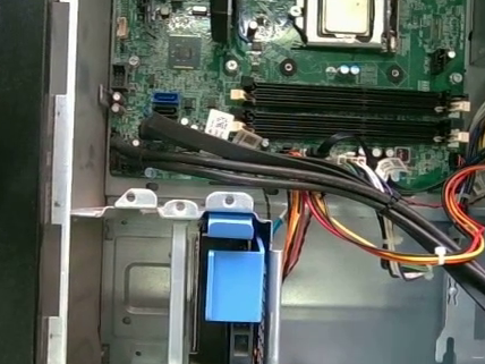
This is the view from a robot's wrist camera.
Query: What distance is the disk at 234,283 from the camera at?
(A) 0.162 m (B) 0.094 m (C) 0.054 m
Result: A
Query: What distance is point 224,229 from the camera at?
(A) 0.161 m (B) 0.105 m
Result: A
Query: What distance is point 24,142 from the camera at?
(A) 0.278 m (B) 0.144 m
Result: B
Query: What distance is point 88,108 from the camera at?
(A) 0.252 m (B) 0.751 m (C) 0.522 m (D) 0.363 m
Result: A
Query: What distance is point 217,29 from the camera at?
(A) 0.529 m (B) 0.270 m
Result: B
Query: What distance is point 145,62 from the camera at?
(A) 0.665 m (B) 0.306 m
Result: B
